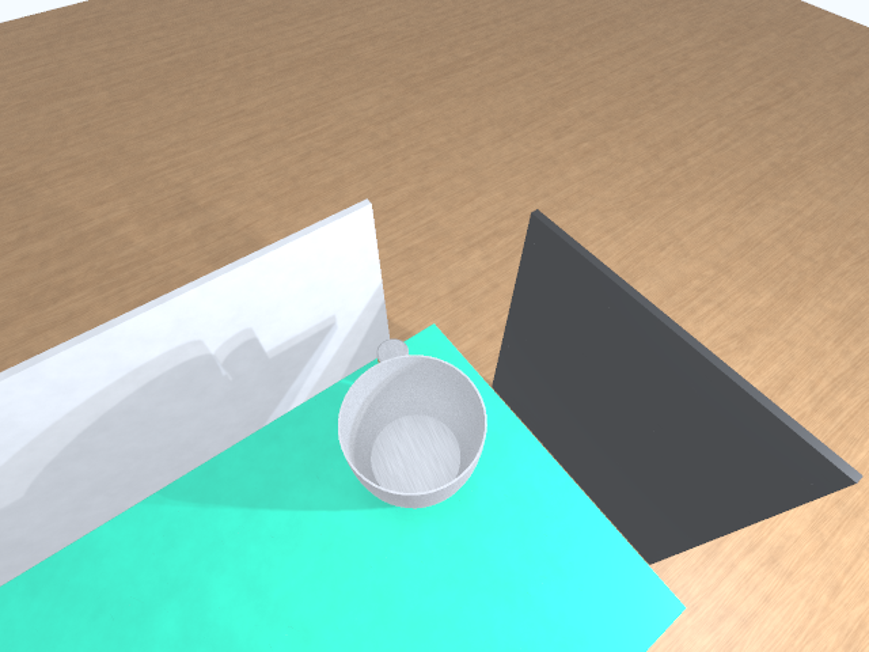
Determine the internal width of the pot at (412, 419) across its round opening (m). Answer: Approximately 0.247 meters
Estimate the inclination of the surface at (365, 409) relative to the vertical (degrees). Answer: Approximately 9°
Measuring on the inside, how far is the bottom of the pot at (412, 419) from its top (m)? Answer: Approximately 0.190 meters
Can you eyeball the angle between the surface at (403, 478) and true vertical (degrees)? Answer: Approximately 90°
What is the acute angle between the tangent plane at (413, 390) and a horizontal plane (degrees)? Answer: Approximately 78°
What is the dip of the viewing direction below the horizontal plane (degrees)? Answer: Approximately 56°
